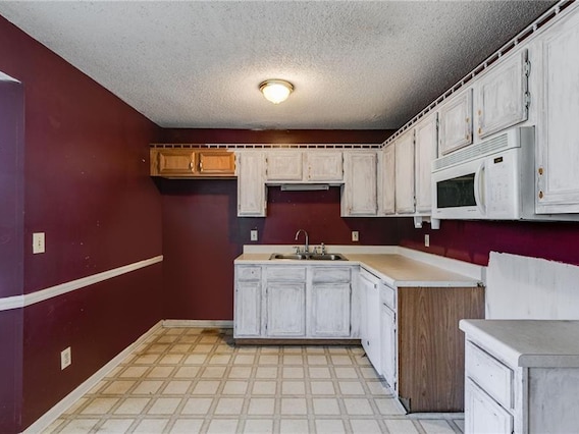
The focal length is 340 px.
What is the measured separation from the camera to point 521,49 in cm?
154

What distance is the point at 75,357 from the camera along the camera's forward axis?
2.43 metres

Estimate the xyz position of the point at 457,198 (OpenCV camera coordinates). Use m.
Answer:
(1.03, -0.11, 2.05)

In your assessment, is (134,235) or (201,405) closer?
(201,405)

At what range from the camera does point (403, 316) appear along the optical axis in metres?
2.27

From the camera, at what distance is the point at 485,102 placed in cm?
181

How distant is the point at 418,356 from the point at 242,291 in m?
1.82

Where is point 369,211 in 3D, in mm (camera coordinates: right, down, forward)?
(899, -62, 3772)

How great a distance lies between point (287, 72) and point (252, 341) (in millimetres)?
2578

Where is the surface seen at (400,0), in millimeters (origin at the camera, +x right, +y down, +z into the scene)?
(553, -1080, 1677)

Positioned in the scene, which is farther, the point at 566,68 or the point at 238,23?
the point at 238,23

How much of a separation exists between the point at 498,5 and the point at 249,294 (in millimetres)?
2960

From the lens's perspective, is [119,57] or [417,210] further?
[417,210]

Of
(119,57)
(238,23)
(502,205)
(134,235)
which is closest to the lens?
(502,205)

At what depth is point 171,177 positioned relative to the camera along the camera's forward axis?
3.87 meters

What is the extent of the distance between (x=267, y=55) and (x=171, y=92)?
1098 mm

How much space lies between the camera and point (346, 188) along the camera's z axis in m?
3.78

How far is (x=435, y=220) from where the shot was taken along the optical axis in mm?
2493

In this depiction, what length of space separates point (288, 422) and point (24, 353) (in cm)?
163

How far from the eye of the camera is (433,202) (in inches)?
92.4

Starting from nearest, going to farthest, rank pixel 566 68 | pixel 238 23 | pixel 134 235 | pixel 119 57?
pixel 566 68, pixel 238 23, pixel 119 57, pixel 134 235

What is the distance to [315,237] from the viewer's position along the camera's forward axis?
13.4ft

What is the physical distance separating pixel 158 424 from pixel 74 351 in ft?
2.73
